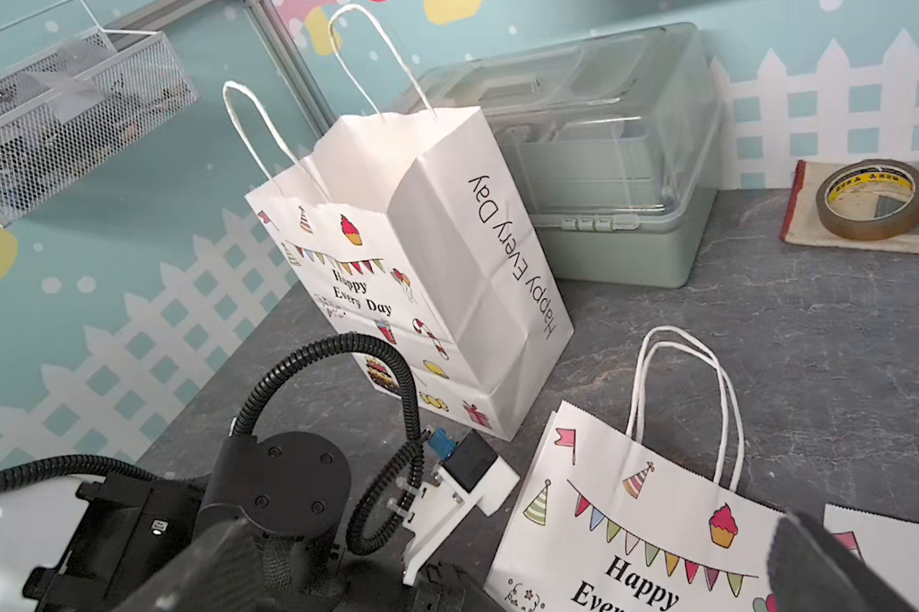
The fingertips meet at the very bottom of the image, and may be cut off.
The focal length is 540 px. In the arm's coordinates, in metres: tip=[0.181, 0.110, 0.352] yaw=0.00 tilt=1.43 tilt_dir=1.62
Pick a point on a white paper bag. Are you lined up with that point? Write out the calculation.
White paper bag: pixel (631, 557)
Spot straight below the gripper: below the image
Error right in the image ≈ -0.018 m
Error up in the image ≈ 0.161 m
Image right, in the arm's axes = (cos(yaw), sin(yaw)) = (cos(0.00), sin(0.00)) = (1.000, 0.000)
Image up, in the arm's axes = (-sin(yaw), cos(yaw)) = (0.000, 1.000)
Move = error right × image right + error up × image up = -0.018 × (1.000, 0.000) + 0.161 × (0.000, 1.000) = (-0.018, 0.161) m
Goal = tip + move = (0.181, 0.110) + (-0.018, 0.161) = (0.163, 0.271) m
Length of the move = √((-0.018)² + 0.161²) = 0.162 m
Lined up (within 0.02 m)? 0.162 ≥ 0.02, so no
